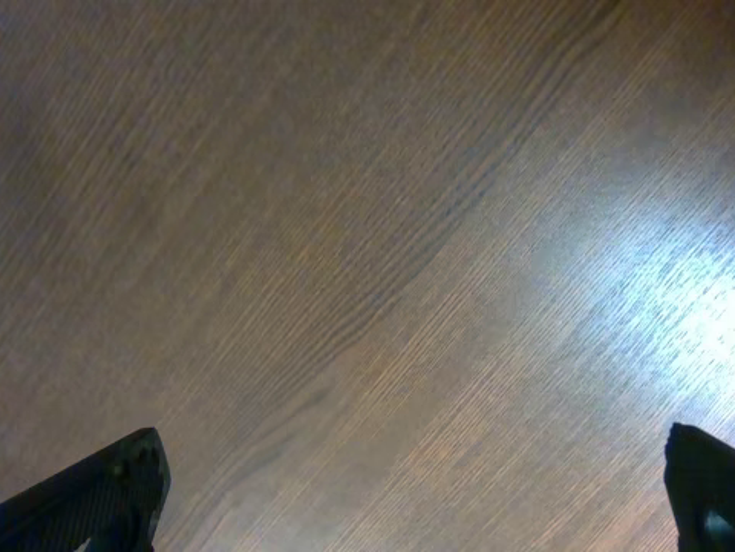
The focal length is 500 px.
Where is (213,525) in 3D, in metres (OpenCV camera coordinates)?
(-0.102, 0.166, 0.338)

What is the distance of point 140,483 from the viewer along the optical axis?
90 millimetres

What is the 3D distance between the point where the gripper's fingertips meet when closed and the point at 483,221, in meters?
0.215

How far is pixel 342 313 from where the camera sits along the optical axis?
30.5cm

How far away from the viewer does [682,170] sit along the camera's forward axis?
27.8 cm

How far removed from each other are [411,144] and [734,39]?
19.2cm

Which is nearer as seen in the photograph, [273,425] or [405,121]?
[405,121]

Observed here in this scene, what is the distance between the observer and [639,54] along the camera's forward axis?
0.266 metres

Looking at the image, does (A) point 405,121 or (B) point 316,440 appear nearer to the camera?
(A) point 405,121

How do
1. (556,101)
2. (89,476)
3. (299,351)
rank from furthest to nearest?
1. (299,351)
2. (556,101)
3. (89,476)

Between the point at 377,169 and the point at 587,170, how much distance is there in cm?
12.2

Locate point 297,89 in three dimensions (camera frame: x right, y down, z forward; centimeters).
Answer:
(-3.8, -10.4, 27.9)

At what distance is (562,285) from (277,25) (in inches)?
8.70

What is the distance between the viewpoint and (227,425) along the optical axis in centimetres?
32.3

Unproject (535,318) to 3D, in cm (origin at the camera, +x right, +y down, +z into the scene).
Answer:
(10.4, 2.6, 30.0)

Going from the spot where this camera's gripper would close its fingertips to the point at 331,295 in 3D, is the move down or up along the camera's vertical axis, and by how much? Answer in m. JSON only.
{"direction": "up", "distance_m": 0.023}

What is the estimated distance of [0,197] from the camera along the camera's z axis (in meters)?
0.298

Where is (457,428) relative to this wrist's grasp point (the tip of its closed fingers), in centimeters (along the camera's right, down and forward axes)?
(5.1, 6.4, 22.2)

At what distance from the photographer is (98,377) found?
1.047 ft

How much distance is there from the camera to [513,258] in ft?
0.962

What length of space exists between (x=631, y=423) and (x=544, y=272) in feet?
0.394

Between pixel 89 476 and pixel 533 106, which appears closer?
pixel 89 476

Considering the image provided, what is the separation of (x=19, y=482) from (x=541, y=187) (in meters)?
0.378

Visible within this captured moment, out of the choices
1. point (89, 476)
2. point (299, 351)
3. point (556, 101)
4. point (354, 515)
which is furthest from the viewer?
point (354, 515)

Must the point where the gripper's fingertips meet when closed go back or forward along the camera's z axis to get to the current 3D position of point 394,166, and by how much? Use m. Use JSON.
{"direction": "forward", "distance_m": 0.190}

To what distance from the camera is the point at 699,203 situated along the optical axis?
28.1 cm

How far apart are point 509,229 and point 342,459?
0.181 meters
